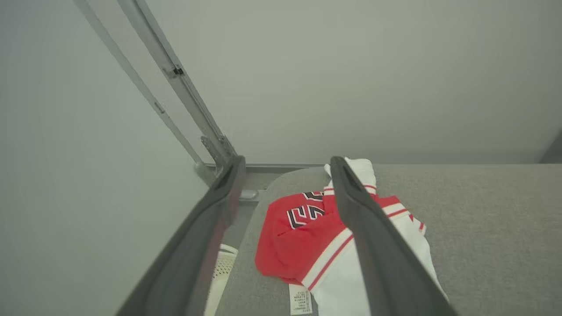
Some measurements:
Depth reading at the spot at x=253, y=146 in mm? 802 mm
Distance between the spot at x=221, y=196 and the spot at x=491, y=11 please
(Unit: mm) 556 mm
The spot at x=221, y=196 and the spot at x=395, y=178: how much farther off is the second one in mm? 222 mm
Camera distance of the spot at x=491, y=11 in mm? 360 mm
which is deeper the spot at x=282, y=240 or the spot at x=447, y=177 the spot at x=447, y=177
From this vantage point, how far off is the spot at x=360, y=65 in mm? 492 mm
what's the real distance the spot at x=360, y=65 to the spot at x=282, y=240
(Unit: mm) 428 mm
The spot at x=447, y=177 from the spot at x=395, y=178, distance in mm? 64 mm
